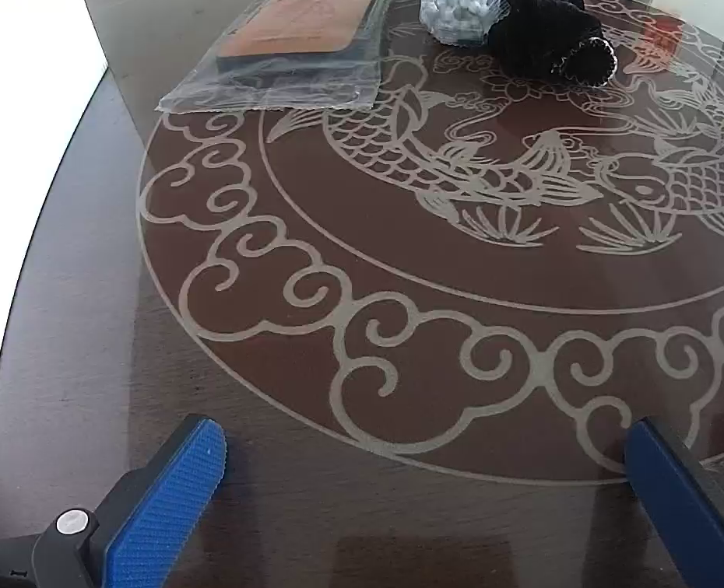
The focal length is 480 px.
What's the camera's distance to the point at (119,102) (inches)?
Approximately 8.9 inches.
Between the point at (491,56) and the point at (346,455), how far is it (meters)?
Approximately 0.194 meters.
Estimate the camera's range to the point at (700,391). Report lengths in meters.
Approximately 0.108 meters.
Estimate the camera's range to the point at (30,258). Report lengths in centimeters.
Approximately 16.8 centimeters.
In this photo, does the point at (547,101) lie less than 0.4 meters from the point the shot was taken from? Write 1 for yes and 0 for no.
1
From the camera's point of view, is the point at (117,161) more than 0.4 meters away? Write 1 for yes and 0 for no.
0
